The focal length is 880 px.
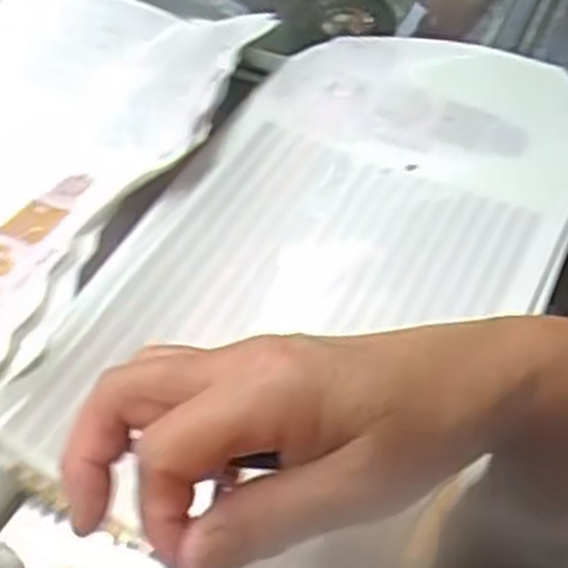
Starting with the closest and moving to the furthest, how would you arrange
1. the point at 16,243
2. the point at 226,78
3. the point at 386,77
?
1. the point at 16,243
2. the point at 226,78
3. the point at 386,77

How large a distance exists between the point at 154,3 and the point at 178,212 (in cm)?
20.3

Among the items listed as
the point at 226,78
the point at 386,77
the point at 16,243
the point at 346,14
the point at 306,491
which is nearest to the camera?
the point at 306,491

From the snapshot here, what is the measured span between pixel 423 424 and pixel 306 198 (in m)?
0.247

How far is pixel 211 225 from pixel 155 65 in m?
0.127

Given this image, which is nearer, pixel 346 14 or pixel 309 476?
pixel 309 476

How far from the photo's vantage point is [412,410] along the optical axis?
0.248m

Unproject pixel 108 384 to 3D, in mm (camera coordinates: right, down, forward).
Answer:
(-54, 31, 270)

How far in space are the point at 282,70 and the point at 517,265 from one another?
199mm

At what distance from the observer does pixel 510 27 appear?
57.4 centimetres

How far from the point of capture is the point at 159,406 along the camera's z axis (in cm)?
26.8

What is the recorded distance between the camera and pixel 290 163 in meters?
0.494

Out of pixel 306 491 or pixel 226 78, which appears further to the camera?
pixel 226 78

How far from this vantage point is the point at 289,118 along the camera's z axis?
518 millimetres

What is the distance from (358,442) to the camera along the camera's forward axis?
24.8 centimetres

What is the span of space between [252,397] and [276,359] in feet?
0.045

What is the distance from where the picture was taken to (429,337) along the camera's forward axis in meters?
0.279

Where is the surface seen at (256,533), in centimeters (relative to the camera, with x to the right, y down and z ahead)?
(-0.8, 7.1, 25.0)

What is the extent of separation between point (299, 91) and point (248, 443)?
0.330 meters

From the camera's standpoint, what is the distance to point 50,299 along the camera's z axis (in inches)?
15.72

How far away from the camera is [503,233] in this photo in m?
0.455

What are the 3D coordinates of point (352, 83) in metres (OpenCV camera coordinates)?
(0.043, -0.124, 0.548)

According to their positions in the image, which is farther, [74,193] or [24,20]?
[24,20]
